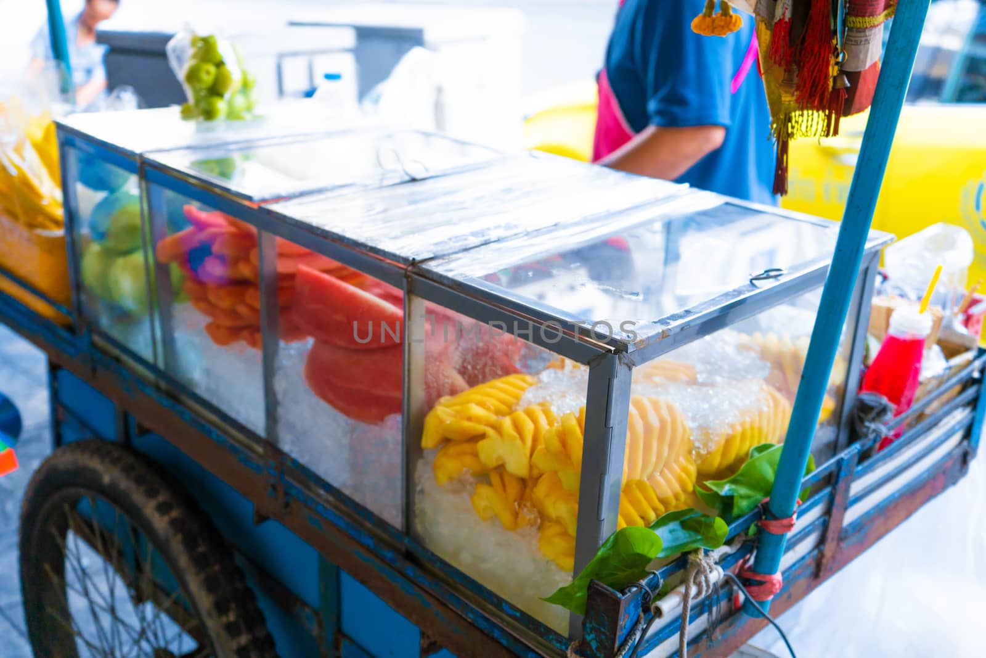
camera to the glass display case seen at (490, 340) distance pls ~1.40 m.
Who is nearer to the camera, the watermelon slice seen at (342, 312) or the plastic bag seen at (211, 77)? The watermelon slice.
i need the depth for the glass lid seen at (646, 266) ~1.44 m.
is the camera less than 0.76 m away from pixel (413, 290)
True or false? False.
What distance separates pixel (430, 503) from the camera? ~1.44 m.
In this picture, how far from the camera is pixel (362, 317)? ~1.48 m.
